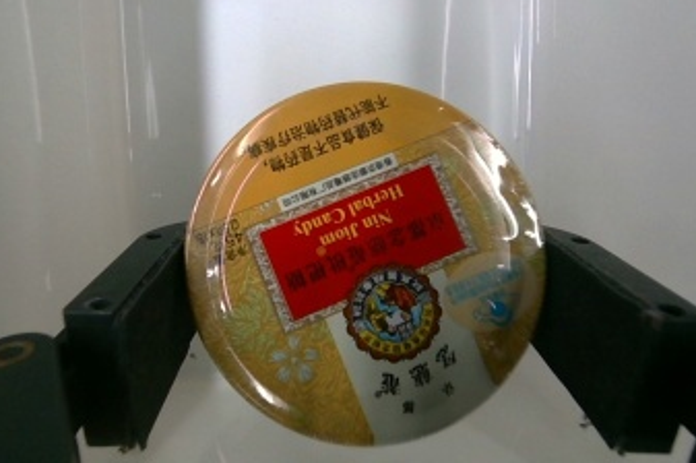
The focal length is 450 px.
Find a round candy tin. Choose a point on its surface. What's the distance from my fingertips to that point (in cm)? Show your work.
Where the fingertips would meet: pixel (348, 240), depth ≈ 11.2 cm
Round candy tin: pixel (366, 253), depth ≈ 8.2 cm
Forward = object depth − fingertip depth = 8.2 − 11.2 = -3.0 cm
Right of the fingertips ≈ 0.1 cm
Down from the fingertips ≈ 0.0 cm
Total distance = √(forward² + right² + down²) = √((-3.0)² + 0.1² + 0.0²) = 3.0 cm
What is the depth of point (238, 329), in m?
0.08
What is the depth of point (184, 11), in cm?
16.6
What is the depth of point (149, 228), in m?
0.17
